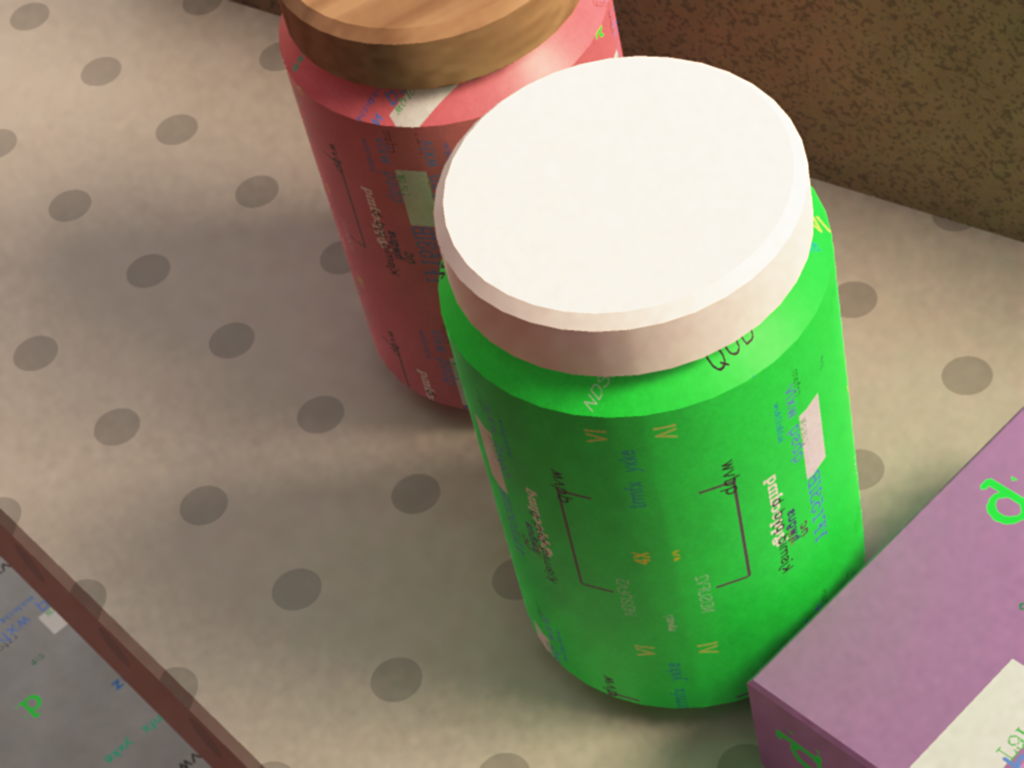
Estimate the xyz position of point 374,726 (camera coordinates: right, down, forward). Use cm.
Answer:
(-2.6, 6.6, 48.9)

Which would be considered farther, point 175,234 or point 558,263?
point 175,234

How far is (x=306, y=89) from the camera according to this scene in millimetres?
474

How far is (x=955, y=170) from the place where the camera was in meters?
0.53

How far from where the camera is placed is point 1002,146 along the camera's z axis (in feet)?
1.71

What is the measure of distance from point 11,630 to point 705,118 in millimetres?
1191

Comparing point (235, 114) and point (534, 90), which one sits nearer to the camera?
point (534, 90)

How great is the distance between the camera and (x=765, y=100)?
41.9 cm

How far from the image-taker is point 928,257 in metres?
0.54

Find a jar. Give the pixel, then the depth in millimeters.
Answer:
[653, 371], 403 millimeters

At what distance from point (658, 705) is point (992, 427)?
93 mm

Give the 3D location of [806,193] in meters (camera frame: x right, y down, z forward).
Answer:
(0.047, -0.030, 0.407)

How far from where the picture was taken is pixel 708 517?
429 mm

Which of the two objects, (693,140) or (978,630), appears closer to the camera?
(693,140)

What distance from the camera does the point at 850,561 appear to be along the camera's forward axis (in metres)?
0.47

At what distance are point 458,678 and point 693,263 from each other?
0.13m

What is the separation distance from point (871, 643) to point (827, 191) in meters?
0.14

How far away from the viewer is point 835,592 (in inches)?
18.44
